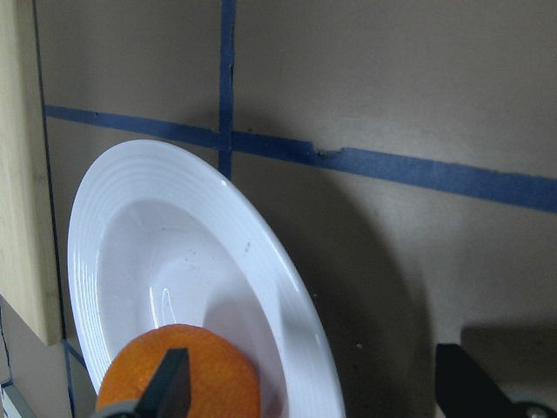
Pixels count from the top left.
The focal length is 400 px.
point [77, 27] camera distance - 283mm.
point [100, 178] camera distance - 222mm.
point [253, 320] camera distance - 197mm.
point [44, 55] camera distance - 327mm.
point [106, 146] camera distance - 285mm.
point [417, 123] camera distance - 137mm.
